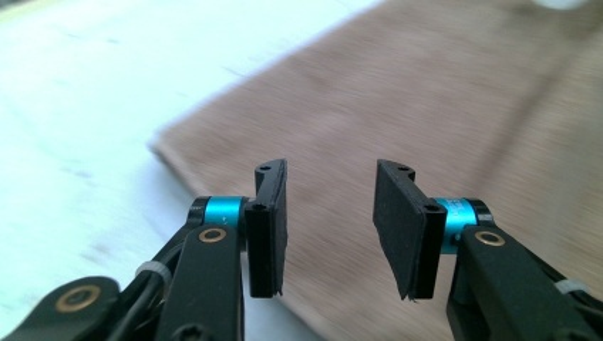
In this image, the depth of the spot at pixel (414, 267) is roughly 76 mm.
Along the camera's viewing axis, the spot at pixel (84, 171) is 189 mm out.
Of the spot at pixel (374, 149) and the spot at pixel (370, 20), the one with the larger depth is the spot at pixel (370, 20).
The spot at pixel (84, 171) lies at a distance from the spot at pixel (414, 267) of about 198 mm.
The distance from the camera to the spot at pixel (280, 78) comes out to 238 mm.
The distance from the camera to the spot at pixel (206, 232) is 71 mm.
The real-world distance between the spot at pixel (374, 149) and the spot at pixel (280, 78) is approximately 94 mm.
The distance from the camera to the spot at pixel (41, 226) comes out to 168 mm.
